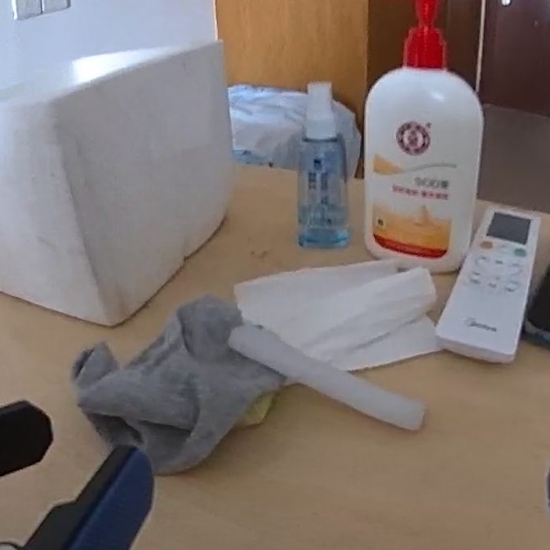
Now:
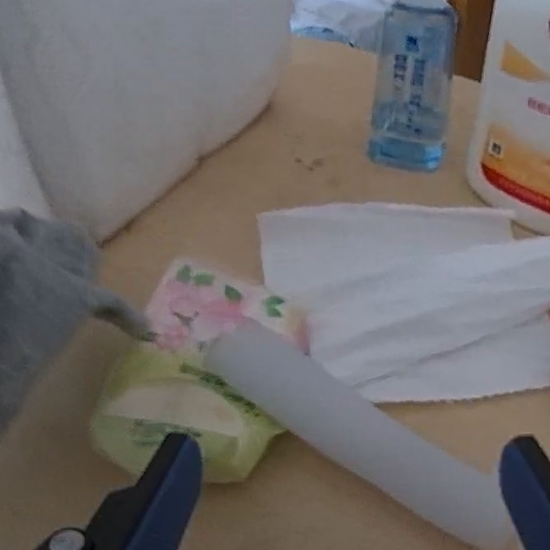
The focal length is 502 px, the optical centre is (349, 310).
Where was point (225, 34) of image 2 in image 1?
[194, 170]
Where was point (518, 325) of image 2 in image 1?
[408, 323]
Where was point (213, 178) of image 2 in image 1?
[196, 270]
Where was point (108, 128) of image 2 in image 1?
[132, 237]
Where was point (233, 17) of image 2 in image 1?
[198, 158]
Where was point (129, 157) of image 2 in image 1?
[144, 257]
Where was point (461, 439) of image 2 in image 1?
[381, 386]
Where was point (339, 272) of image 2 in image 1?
[292, 308]
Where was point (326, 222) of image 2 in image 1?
[279, 283]
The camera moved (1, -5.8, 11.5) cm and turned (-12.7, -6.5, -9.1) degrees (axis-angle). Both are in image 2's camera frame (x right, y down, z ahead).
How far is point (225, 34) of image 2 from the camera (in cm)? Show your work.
Same point in image 1: (194, 170)
Lens distortion: too large to triangulate
Depth by eye: about 22.4 cm
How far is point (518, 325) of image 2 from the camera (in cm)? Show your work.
Same point in image 1: (408, 323)
Lens distortion: too large to triangulate
Depth by eye: about 19.1 cm
